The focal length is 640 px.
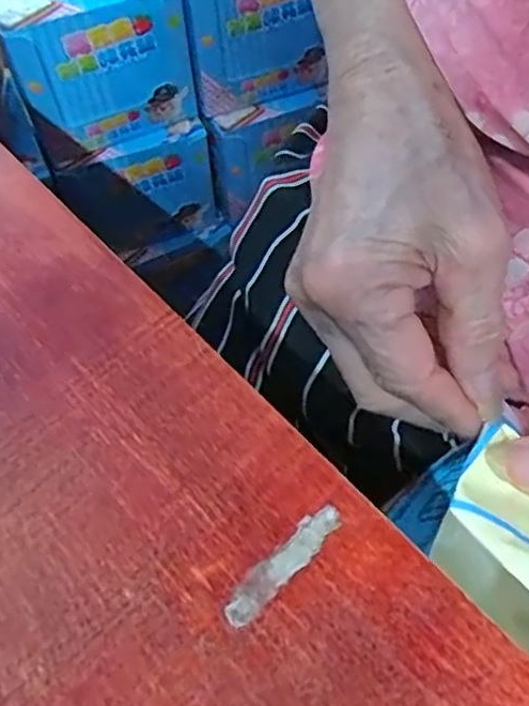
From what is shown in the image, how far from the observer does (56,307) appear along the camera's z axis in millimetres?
143

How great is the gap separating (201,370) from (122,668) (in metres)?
0.052

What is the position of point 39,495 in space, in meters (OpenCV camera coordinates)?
(-0.040, 0.025, 0.123)

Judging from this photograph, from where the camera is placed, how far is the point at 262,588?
0.113 m

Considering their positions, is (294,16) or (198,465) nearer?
(198,465)

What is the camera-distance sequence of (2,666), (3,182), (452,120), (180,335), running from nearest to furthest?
(2,666), (180,335), (3,182), (452,120)

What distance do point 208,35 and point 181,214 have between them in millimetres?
192

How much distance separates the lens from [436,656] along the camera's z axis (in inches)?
4.23

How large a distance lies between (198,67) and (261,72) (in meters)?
0.062

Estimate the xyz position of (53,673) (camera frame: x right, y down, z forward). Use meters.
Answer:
(-0.032, 0.048, 0.109)

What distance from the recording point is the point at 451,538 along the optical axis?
0.191 m

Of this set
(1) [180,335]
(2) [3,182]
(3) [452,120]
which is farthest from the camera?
(3) [452,120]

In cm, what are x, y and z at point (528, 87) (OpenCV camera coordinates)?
(8.2, -8.2, 18.4)

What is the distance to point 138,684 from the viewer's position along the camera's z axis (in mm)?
107

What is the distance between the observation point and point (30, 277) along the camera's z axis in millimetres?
147

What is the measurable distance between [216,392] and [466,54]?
0.469 ft

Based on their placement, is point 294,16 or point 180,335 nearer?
point 180,335

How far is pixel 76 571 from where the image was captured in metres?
0.116

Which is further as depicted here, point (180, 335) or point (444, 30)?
point (444, 30)

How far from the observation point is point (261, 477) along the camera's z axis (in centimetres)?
12.2

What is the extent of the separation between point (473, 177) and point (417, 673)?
0.459 feet

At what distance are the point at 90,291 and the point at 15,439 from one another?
35 mm

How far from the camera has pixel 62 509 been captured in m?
0.122
